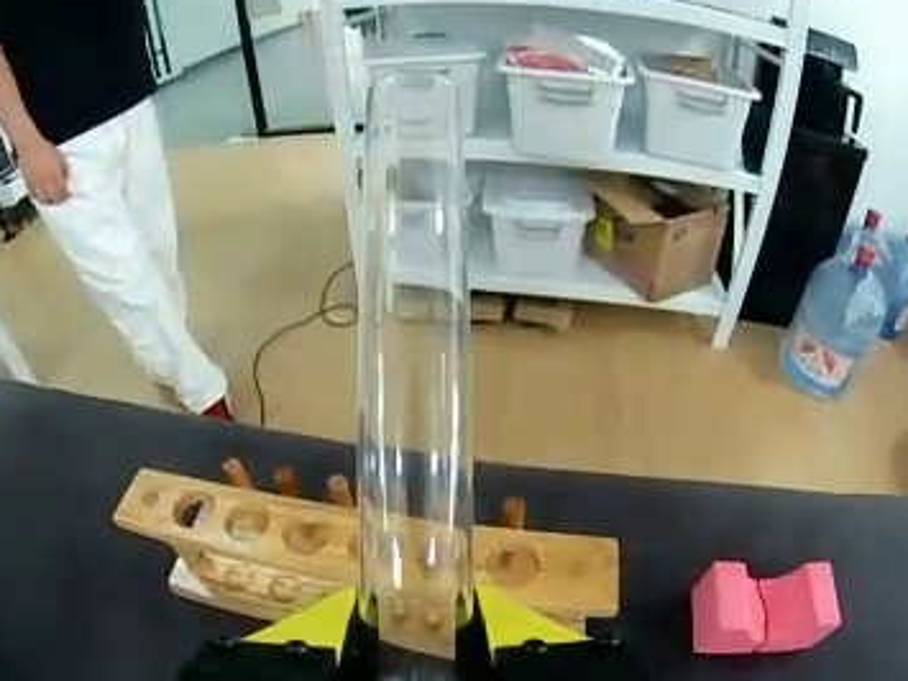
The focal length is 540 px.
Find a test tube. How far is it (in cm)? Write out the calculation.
Location: (410, 280)
Endpoints: (359, 517), (471, 517)
Span in pixels = 471 - 359 = 112 px
Actual span ≈ 2.4 cm
Depth = focal length * actual span / span in pixels = 540 * 2.4 / 112 = 11.6 cm
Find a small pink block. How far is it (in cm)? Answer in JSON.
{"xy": [730, 625], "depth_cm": 22.8}
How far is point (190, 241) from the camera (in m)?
2.217
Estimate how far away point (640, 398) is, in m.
1.409
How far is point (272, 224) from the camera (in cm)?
225.0
